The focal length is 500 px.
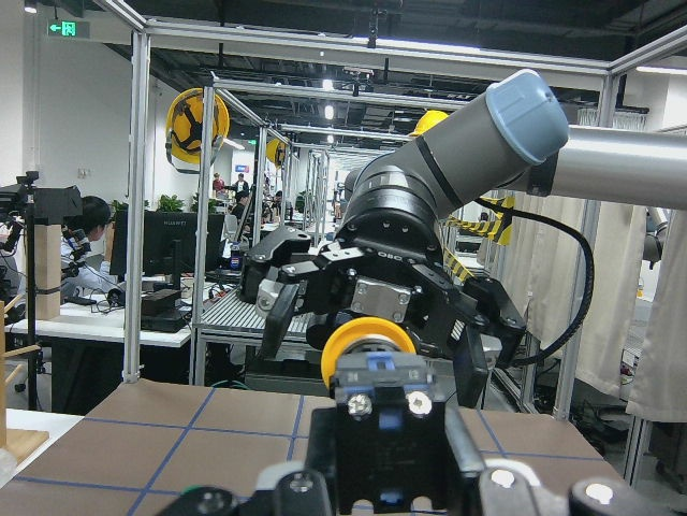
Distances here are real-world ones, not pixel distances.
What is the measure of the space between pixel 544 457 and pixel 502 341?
1055mm

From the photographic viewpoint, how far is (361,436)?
0.440 feet

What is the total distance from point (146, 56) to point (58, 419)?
91.9 cm

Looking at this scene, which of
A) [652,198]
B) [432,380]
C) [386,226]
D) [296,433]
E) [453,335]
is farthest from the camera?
[296,433]

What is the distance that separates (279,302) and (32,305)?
2.011m

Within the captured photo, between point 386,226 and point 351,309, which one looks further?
point 386,226

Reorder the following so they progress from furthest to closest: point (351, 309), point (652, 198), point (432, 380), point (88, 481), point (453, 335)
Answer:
point (88, 481) > point (652, 198) > point (351, 309) > point (453, 335) > point (432, 380)

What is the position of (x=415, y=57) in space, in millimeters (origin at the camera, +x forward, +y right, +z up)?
(1331, 186, 541)

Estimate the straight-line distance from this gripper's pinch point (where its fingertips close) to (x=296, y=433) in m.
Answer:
1.054

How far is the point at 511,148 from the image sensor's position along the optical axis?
1.306 feet

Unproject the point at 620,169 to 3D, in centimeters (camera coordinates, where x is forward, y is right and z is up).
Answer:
(48.6, 26.8, 8.8)

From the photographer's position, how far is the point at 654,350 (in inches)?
81.20

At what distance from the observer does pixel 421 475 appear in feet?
0.441

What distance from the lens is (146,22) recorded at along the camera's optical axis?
48.62 inches

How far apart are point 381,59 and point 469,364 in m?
1.290

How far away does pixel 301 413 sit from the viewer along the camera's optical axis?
4.133ft

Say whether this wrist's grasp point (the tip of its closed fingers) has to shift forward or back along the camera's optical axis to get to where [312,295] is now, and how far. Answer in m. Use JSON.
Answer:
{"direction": "forward", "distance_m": 0.107}

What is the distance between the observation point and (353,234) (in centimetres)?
31.8

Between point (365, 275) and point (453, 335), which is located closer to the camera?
point (453, 335)

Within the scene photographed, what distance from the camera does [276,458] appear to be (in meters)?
1.038

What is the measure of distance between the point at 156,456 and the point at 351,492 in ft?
3.317

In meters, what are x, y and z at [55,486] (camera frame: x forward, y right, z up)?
(0.880, -0.517, -0.402)

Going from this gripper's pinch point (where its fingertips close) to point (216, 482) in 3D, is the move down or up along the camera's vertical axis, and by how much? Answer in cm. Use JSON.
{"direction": "down", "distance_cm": 36.1}

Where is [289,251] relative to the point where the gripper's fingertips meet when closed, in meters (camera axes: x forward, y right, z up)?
(0.124, -0.045, 0.063)

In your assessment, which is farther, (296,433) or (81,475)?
(296,433)

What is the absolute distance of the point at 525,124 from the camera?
15.39 inches

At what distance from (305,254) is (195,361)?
1.876 meters
